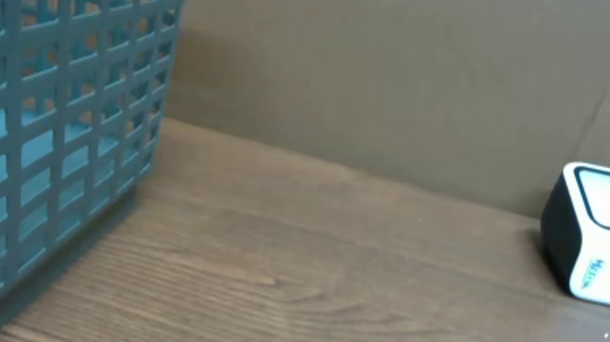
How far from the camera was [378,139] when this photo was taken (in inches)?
25.07

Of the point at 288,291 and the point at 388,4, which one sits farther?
the point at 388,4

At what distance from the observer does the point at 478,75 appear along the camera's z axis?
0.58 metres

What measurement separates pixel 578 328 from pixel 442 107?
278mm

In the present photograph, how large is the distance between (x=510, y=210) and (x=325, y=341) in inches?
14.32

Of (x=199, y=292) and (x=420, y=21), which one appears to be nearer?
(x=199, y=292)

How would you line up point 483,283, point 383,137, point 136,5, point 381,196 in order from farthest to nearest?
point 383,137
point 381,196
point 483,283
point 136,5

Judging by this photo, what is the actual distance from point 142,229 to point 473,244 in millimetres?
319

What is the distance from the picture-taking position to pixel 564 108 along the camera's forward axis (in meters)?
0.57

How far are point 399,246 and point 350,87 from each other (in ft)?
0.71

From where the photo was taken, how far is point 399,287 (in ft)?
1.41

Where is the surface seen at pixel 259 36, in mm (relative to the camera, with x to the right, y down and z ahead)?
(-54, -157, 630)

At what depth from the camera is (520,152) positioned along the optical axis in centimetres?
59.9

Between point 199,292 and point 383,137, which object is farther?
point 383,137

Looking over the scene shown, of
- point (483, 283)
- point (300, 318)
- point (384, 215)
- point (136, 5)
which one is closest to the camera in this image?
point (136, 5)

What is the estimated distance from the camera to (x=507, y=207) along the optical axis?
2.053ft

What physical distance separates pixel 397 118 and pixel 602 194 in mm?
232

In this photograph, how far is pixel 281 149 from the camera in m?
0.65

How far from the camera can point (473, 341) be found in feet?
1.26

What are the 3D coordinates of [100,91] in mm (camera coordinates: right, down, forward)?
(-120, -47, 314)

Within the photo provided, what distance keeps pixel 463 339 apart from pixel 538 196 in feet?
0.95

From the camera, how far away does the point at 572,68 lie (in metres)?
0.55

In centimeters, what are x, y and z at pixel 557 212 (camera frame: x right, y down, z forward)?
(25.3, 4.1, 51.9)
